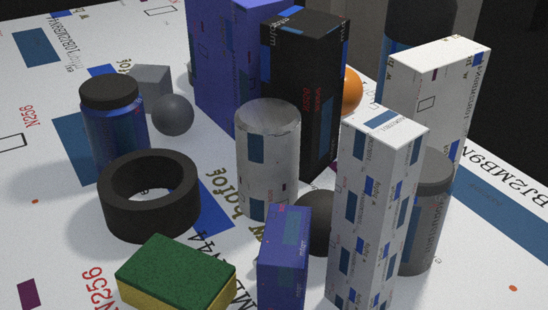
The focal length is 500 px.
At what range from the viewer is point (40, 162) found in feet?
2.04

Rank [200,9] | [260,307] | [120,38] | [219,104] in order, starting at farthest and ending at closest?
1. [120,38]
2. [219,104]
3. [200,9]
4. [260,307]

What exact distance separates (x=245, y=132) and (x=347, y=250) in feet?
0.49

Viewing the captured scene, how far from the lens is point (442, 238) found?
519 millimetres

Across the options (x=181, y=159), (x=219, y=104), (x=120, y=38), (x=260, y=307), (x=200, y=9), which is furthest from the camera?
(x=120, y=38)

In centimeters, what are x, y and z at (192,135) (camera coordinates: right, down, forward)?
(-11.0, -2.7, 67.3)

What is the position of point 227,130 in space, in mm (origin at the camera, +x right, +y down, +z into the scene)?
(-63, -34, 671)

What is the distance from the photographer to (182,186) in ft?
1.68

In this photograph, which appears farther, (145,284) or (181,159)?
(181,159)

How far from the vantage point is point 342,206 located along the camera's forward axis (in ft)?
1.26

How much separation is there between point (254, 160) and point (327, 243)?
106 millimetres

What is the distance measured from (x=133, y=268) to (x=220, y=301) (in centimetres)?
8.2

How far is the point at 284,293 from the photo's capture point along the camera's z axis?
1.276 ft

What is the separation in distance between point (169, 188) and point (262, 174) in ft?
0.47

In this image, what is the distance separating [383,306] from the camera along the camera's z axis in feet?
1.44

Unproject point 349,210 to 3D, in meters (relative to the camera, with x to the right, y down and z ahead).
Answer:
(0.058, 0.042, 0.378)

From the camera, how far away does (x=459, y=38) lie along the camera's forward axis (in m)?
0.51

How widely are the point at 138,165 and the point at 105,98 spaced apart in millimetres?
82

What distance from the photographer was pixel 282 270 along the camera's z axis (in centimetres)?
37.3

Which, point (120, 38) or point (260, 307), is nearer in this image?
point (260, 307)

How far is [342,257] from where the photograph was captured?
410 millimetres

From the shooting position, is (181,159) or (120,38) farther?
(120,38)

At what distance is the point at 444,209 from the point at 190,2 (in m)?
0.40
